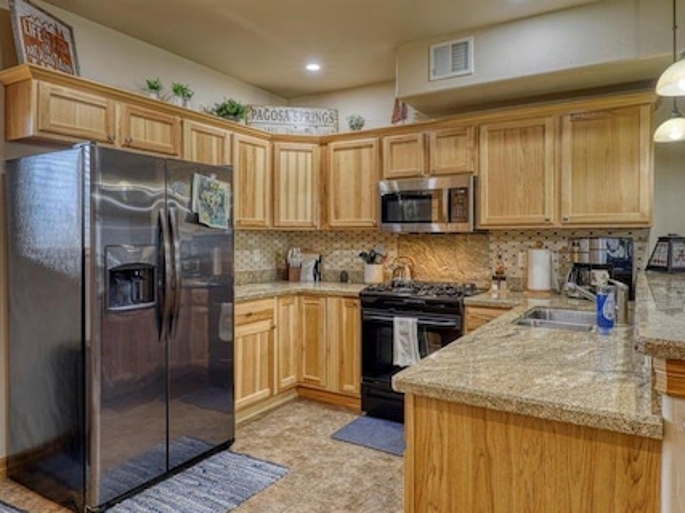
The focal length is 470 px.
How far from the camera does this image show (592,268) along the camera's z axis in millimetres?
3439

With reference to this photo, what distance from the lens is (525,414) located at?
1.25 meters

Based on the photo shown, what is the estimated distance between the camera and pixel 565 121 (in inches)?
129

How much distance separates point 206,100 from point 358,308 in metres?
2.17

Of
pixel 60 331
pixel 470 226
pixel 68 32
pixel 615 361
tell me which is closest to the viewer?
pixel 615 361

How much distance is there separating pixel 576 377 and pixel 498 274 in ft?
7.47

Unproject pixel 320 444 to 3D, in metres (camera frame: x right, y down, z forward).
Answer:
(-0.15, 1.25, 3.22)

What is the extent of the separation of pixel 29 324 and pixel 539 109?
3505 mm

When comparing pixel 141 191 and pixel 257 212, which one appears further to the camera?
pixel 257 212

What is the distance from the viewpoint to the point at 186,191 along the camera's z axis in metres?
2.83

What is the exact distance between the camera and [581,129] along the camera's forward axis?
10.6ft

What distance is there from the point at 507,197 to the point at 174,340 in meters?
2.50

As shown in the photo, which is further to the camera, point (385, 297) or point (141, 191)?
point (385, 297)

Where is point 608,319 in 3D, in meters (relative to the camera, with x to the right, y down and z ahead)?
(1.16, 0.27, 2.05)

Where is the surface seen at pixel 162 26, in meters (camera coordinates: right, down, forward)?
(-1.23, -1.58, 3.22)

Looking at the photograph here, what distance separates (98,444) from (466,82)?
312 cm

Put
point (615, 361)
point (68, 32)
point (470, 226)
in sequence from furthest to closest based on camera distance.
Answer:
point (470, 226)
point (68, 32)
point (615, 361)

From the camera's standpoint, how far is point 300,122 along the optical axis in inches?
173

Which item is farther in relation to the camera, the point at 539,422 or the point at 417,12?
the point at 417,12

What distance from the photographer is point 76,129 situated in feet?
8.99

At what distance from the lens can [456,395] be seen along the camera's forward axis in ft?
4.40

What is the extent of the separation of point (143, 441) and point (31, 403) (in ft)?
2.20

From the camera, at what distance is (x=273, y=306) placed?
375 centimetres
